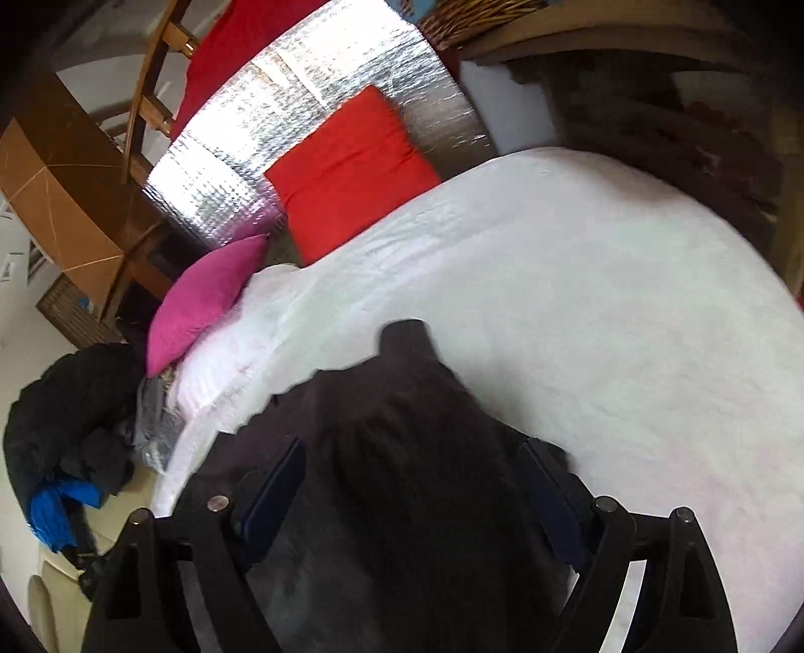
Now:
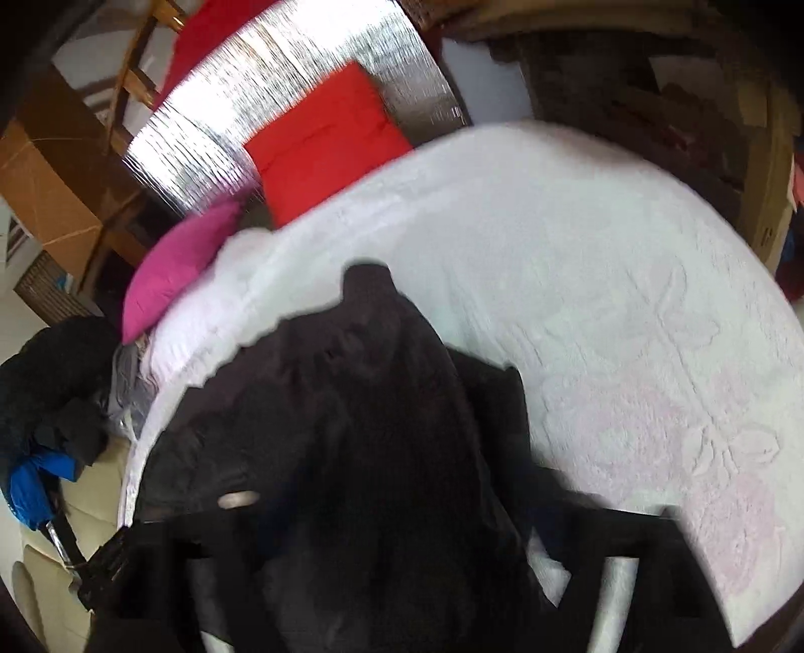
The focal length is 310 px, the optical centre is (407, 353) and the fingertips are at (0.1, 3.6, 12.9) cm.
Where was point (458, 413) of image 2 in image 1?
[500, 493]
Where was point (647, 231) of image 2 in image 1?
[691, 281]
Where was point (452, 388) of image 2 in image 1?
[497, 468]
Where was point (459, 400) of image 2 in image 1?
[501, 480]
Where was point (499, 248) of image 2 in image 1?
[540, 303]
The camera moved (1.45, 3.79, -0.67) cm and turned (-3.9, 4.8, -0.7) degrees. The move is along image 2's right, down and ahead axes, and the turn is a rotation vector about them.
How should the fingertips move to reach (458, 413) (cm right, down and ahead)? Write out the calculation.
Match in image 1: (500, 493)
Lens distortion: too large to triangulate
Depth: about 15.4 cm
Right of the camera = (x - centre x) * depth / focal length = (458 - 407) * 15.4 / 310 = 2.5 cm
Down from the camera = (y - centre y) * depth / focal length = (413 - 353) * 15.4 / 310 = 3.0 cm
Offset = (right, down, depth) - fingertips = (2.5, 3.0, 15.4) - (0.1, 3.6, 12.9) = (2.4, -0.6, 2.5) cm
Between the fingers? no
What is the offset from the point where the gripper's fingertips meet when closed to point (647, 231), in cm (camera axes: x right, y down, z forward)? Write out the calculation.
Match in image 1: (691, 281)
Lens distortion: too large to triangulate
Depth: about 19.3 cm
Right of the camera: about 21.0 cm
Down from the camera: about -10.7 cm
Offset = (right, down, depth) - fingertips = (21.0, -10.7, 19.3) - (0.1, 3.6, 12.9) = (20.9, -14.3, 6.4) cm
Between the fingers? no
